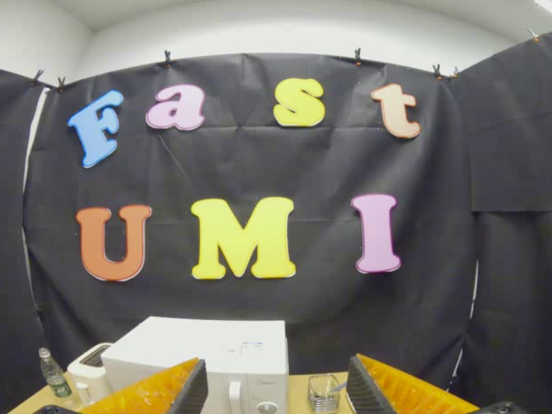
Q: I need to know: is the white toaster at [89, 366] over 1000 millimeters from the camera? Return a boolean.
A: False
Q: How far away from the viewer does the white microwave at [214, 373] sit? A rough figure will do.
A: 46 centimeters.
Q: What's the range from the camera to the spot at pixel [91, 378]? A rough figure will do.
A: 46 centimeters.
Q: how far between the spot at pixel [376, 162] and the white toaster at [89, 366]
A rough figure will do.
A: 119 centimeters.
